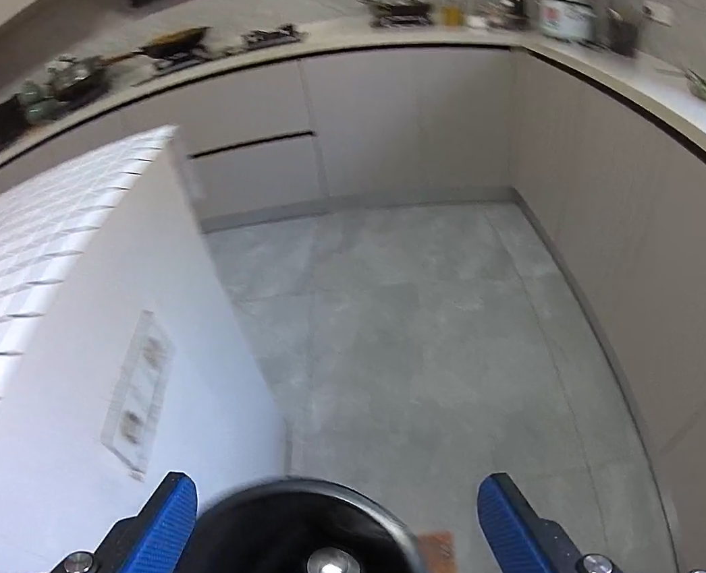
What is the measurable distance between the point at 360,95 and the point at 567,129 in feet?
2.510

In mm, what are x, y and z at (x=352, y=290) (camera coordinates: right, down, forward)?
(-1, 13, 1483)

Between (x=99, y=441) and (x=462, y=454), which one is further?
(x=462, y=454)

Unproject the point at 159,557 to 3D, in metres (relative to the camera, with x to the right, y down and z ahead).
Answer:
(-0.045, 0.060, 0.072)

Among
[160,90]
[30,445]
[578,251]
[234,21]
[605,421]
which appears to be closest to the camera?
[30,445]

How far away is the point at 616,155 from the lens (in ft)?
3.058

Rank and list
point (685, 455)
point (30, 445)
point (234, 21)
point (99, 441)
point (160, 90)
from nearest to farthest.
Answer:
point (30, 445) → point (99, 441) → point (685, 455) → point (160, 90) → point (234, 21)

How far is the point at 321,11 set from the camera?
1.694 m

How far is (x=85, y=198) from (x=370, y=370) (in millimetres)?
963

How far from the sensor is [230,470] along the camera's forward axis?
2.079 feet

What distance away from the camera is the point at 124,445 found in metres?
0.359

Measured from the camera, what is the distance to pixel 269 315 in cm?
143.6

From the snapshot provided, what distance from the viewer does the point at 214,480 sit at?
559 millimetres

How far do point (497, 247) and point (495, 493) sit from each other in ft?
5.279

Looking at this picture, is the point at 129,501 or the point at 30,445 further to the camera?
the point at 129,501

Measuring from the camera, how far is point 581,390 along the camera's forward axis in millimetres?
1073

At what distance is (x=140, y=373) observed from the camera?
0.418 metres

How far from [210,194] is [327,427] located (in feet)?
3.920

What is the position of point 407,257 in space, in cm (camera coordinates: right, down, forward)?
(20.8, -11.6, 159.4)

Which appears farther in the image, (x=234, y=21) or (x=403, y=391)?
(x=234, y=21)

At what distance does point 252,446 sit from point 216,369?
8.52 inches

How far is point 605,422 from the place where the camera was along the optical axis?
98.3cm

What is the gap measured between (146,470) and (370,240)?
1393 millimetres
